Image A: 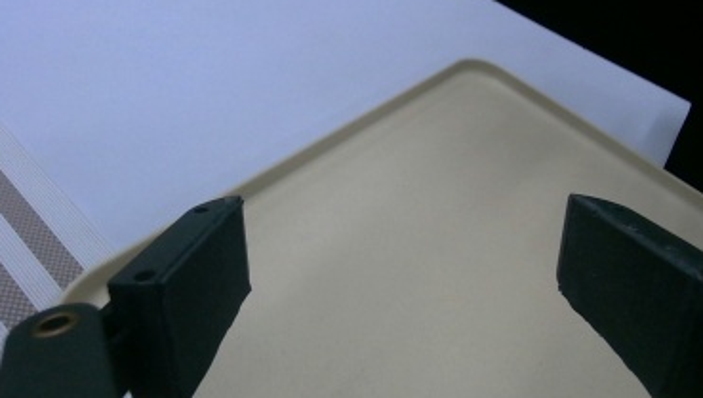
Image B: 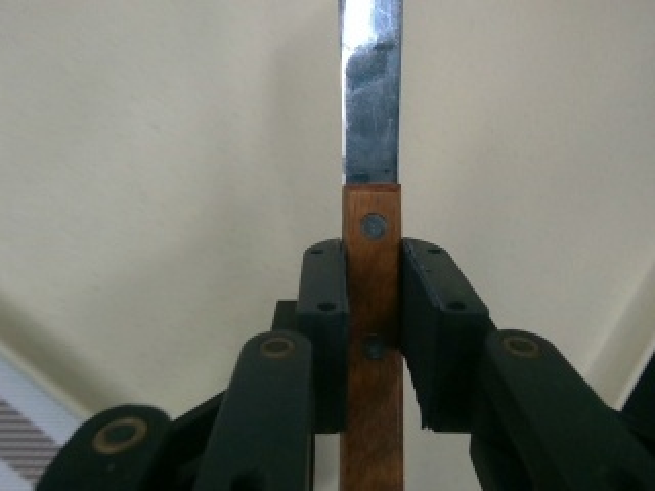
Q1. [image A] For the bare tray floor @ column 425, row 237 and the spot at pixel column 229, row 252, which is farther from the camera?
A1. My answer is the bare tray floor @ column 425, row 237.

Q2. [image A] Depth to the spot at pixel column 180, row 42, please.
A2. Roughly 33.9 centimetres.

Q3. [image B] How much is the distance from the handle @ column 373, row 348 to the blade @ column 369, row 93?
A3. About 5.4 centimetres apart.

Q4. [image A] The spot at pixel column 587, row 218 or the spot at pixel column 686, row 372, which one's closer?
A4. The spot at pixel column 686, row 372.

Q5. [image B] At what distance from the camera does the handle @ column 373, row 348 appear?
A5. 9.4 centimetres, roughly.

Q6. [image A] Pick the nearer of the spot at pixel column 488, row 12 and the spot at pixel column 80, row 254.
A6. The spot at pixel column 80, row 254, by the look of it.

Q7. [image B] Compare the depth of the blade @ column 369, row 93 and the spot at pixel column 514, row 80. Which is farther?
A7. The spot at pixel column 514, row 80 is the farther one.

